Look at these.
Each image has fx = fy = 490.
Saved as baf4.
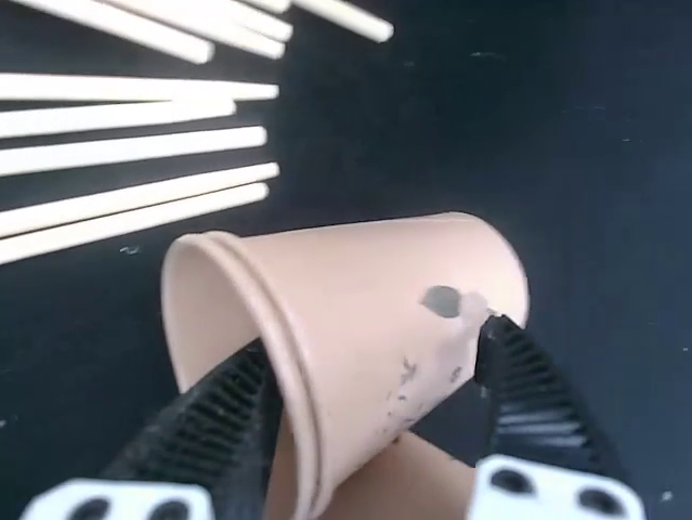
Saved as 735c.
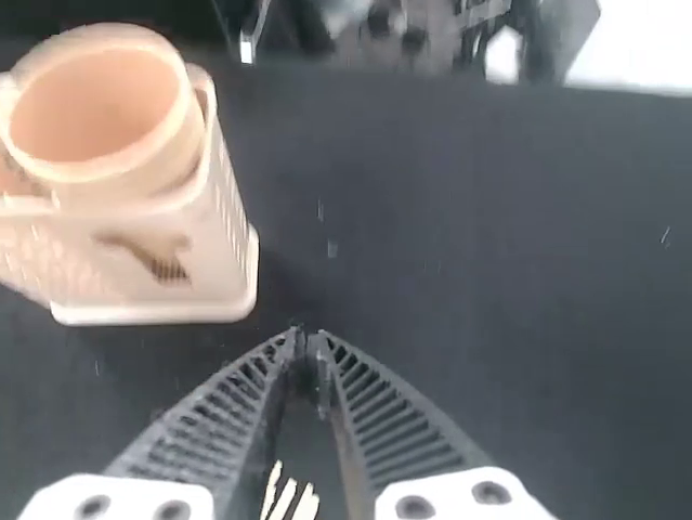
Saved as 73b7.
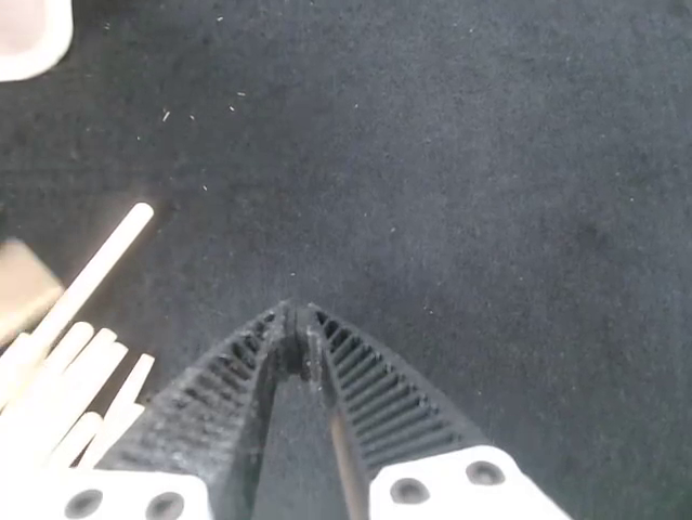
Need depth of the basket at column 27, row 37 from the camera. It's roughly 16.1 centimeters from the lens.
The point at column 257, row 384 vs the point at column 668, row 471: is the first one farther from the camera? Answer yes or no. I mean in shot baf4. no
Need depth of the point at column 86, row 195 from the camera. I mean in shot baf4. Roughly 12.9 centimeters from the viewpoint.
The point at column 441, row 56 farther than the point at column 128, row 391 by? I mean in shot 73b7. 2.5 centimeters, approximately.
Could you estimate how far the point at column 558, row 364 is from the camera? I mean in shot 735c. I'd say 32.0 centimeters.
